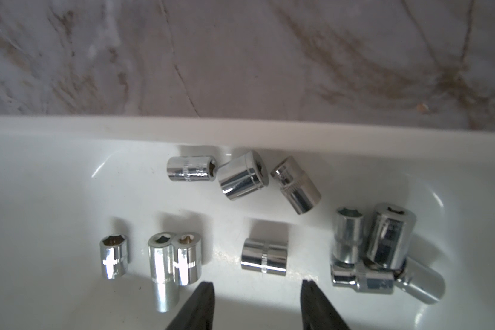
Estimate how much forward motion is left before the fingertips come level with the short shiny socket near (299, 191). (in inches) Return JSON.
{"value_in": 1.0}
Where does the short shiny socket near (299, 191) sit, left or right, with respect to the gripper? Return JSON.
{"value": "right"}
